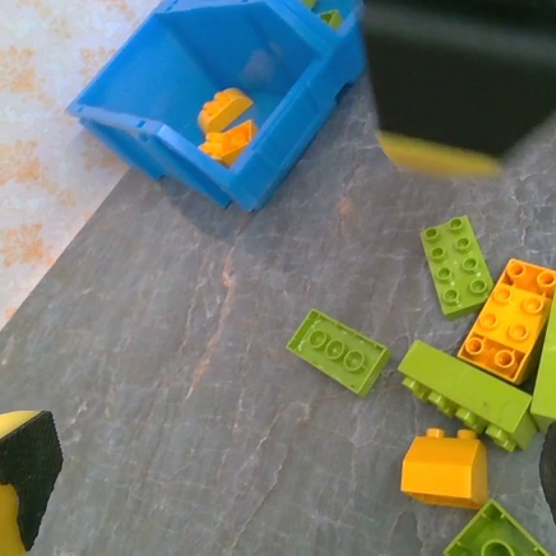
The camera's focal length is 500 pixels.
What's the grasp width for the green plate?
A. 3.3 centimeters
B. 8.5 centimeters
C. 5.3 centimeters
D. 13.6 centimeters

A.

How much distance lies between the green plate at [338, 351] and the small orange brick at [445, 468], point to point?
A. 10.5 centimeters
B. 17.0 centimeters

A.

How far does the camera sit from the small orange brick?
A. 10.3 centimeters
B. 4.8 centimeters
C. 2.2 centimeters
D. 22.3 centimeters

D.

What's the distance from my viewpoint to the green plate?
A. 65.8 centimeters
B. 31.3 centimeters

B.

